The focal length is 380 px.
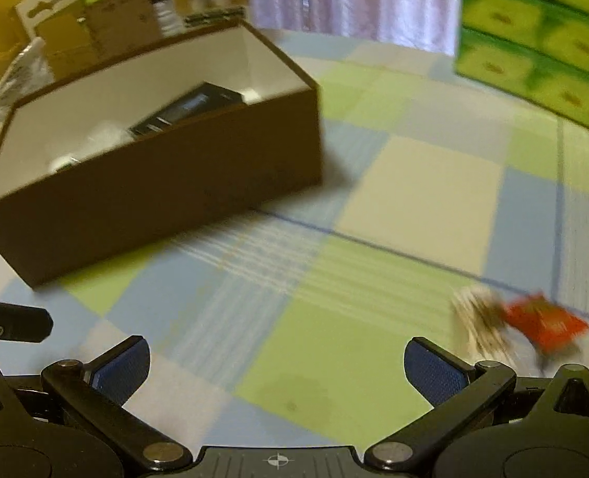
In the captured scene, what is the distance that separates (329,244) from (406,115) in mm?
241

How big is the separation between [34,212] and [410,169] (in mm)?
391

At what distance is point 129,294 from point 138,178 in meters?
0.110

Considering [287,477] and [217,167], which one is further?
[217,167]

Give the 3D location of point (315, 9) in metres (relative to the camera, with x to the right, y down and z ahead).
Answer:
(0.094, -0.924, 1.387)

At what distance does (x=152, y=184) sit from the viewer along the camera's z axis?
33.5 cm

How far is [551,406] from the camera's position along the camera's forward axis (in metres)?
0.064

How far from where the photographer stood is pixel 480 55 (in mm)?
510

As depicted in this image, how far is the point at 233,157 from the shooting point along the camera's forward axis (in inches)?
13.79

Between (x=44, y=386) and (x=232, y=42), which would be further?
(x=232, y=42)

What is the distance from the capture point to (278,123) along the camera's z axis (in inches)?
13.44

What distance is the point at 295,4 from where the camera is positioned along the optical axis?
4.585 ft

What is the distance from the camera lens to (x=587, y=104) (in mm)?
429

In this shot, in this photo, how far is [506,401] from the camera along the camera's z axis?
3.09 inches

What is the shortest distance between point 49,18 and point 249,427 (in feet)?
4.751

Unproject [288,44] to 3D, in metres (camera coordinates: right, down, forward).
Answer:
(-0.008, -0.366, 0.673)

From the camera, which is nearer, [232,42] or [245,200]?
[245,200]

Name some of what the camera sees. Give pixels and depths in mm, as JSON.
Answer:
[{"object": "red label", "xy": [524, 321], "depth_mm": 274}]
